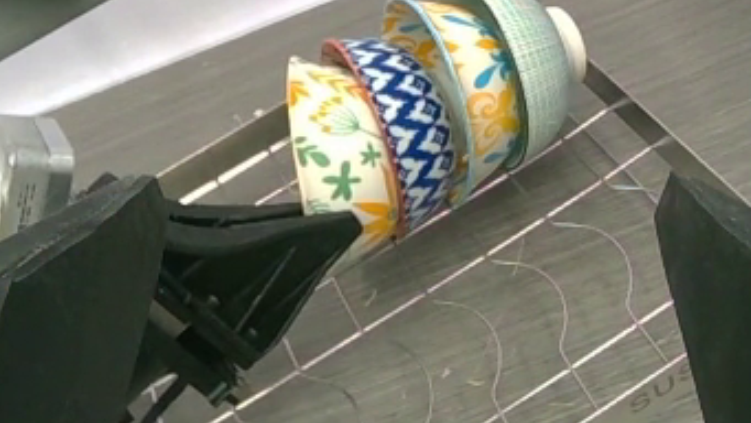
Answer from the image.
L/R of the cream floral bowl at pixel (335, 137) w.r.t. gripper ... left
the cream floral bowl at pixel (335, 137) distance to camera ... 42.0 cm
